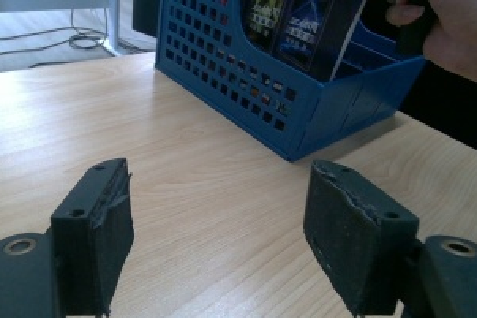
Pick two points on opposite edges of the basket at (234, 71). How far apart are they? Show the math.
Actual size ~ 33.9 cm
Opposite edges: (157, 61), (398, 105)
Size in the image = sqrt((398 - 157)**2 + (105 - 61)**2) = 245 px
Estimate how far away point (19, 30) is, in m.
1.934
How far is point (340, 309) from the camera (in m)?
0.239
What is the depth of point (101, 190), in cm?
8.6
